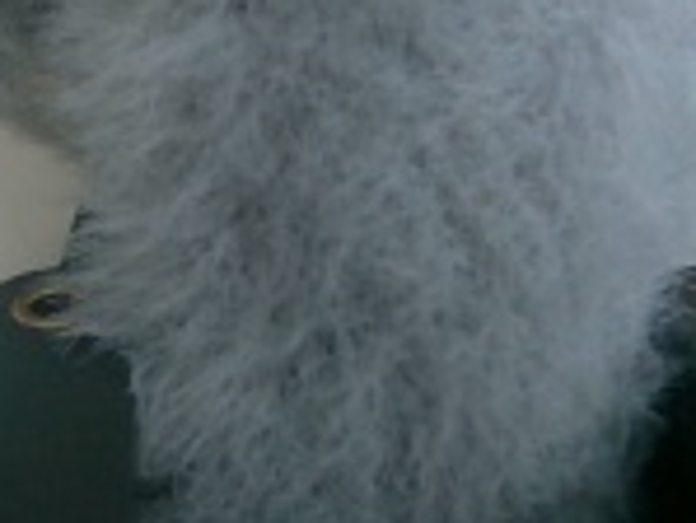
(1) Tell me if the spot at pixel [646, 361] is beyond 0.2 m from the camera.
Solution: nope
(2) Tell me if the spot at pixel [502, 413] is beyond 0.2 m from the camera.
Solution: nope
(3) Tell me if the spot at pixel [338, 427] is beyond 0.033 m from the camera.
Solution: yep
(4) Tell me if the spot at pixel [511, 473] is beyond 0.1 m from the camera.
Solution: nope
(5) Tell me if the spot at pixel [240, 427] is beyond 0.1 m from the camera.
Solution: nope
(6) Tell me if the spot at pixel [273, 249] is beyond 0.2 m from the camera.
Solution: nope
